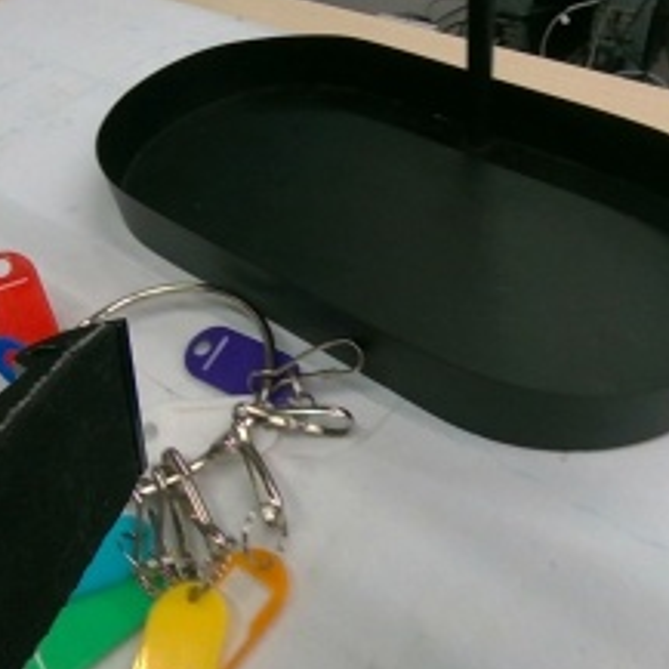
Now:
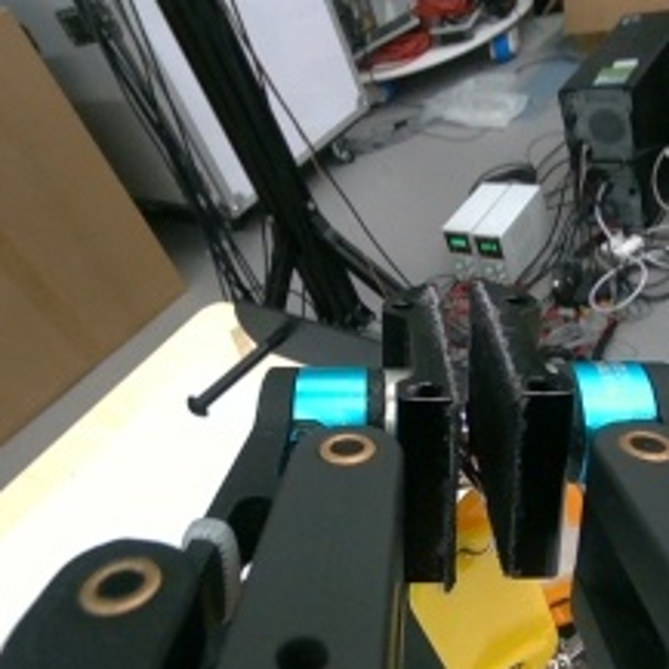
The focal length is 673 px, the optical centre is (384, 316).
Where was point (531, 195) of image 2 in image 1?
[429, 28]
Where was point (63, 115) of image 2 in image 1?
out of view
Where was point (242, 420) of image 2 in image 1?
[120, 12]
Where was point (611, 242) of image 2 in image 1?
hidden
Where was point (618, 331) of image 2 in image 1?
hidden
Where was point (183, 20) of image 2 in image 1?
out of view
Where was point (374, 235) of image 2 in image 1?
hidden
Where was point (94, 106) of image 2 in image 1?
out of view
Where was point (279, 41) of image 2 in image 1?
out of view
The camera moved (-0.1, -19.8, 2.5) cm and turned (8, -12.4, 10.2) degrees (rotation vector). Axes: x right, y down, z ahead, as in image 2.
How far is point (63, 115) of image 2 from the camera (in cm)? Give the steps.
In image 1: out of view, so can't triangulate
Depth ≈ 172.3 cm
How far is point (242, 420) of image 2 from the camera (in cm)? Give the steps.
In image 1: (120, 12)
Lens distortion: small
With the camera's turn undone = (120, 12) rotated by (-8, 12.4, -10.2) degrees = (249, 167)
Disparity in y = 167 − 420 = -253 px
Pixels from centre = 167 − 316 = -149 px
Depth = (focal length × move down − pixels from centre × move ahead) / disparity = (673 × (-19.8) − (-149) × 2.5) / (-253) = (-13325.4 − (-372.5)) / (-253) = -12952.9 / (-253) = 51.2 cm
